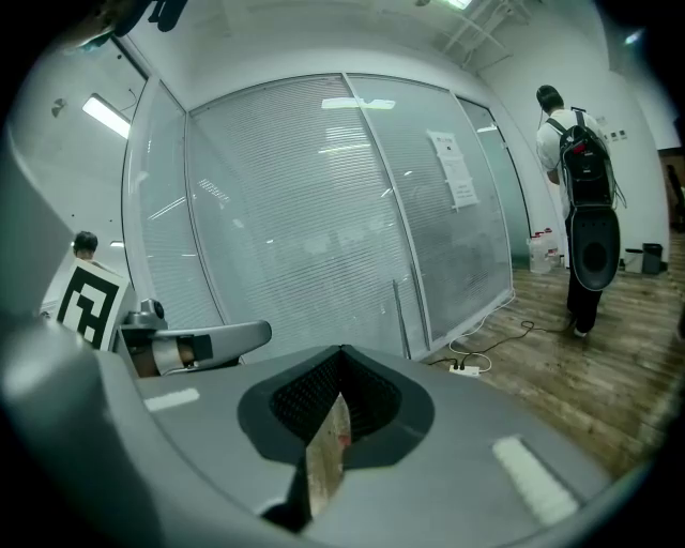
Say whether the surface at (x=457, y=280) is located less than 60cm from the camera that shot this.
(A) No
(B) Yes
(A)
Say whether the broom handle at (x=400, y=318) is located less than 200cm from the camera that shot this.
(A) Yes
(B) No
(A)
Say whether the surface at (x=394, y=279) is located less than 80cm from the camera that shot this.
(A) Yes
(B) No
(B)
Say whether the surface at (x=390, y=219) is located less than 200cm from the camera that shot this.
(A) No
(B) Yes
(B)
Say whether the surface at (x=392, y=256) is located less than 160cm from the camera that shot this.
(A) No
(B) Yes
(B)
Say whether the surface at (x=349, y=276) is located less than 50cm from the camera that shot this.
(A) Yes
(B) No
(B)
